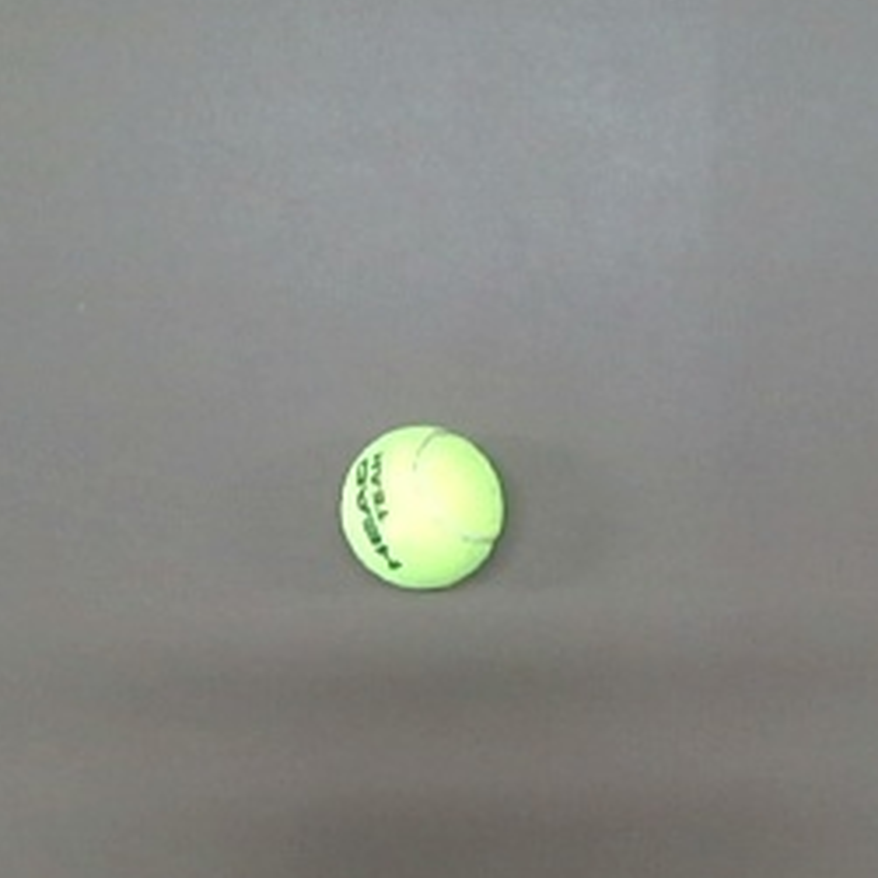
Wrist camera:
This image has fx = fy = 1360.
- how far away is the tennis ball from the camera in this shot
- Approx. 53.5 cm
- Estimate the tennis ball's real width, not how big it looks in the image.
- Approx. 6.5 cm
